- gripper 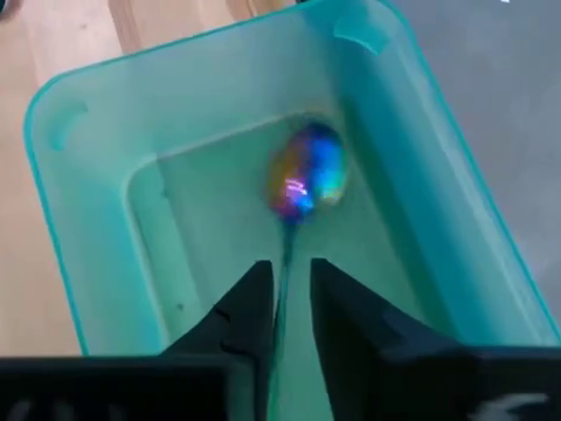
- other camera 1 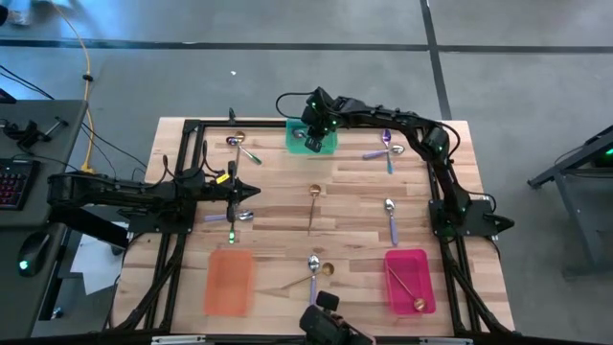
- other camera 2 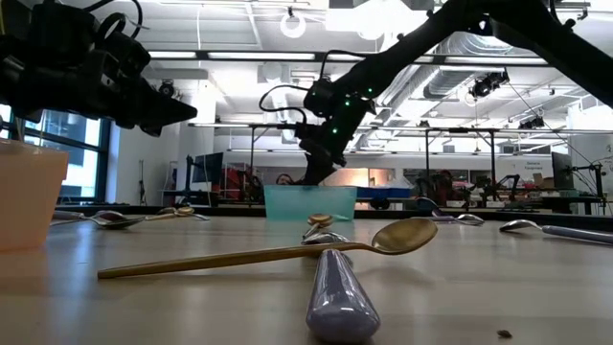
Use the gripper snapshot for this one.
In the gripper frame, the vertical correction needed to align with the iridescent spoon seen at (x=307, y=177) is 1 cm up.
